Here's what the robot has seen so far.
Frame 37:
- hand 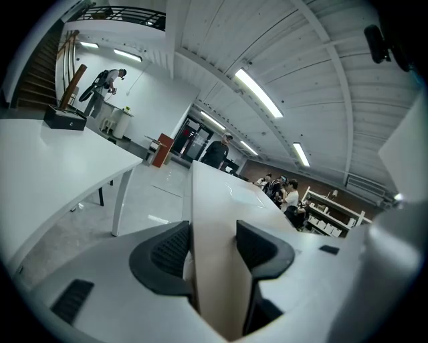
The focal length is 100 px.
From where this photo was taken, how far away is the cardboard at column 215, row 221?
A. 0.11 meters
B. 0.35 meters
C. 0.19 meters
A
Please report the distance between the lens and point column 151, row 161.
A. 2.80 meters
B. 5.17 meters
A
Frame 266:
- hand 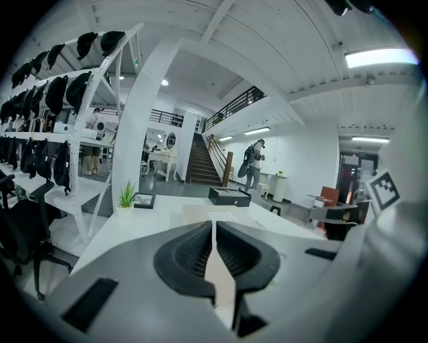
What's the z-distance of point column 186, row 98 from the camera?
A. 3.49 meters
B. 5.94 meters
B
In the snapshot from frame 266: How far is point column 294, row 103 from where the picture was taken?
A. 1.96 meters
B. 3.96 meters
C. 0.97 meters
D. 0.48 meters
A
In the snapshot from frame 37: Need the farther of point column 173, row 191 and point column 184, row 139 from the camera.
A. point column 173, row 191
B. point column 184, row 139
B
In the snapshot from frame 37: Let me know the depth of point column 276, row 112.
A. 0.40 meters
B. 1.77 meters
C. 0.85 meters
B
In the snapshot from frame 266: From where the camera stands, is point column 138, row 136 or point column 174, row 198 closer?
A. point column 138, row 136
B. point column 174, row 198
B
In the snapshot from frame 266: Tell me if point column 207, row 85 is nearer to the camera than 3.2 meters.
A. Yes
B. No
B
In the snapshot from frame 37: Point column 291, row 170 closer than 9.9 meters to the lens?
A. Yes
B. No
A
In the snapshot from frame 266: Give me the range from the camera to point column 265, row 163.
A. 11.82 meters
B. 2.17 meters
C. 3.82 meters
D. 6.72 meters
C
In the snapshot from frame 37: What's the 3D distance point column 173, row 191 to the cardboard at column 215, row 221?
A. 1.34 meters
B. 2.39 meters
B
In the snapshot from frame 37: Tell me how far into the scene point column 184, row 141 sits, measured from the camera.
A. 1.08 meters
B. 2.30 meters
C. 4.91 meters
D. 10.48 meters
C
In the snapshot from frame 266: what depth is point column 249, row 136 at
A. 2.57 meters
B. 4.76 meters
B
